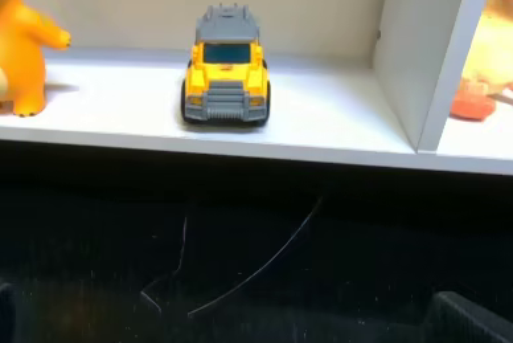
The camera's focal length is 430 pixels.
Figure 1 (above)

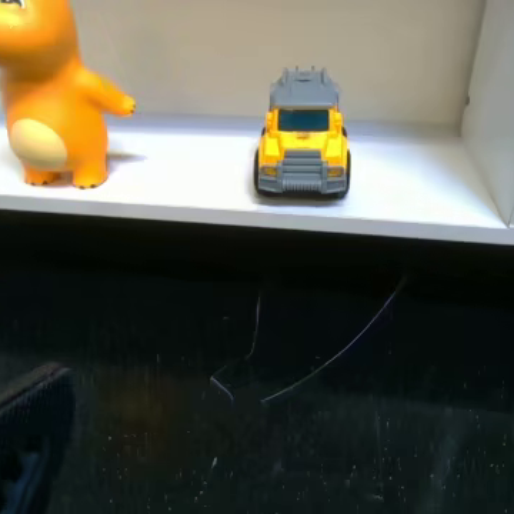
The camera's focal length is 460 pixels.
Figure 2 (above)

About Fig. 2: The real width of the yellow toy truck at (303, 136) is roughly 5.2 cm.
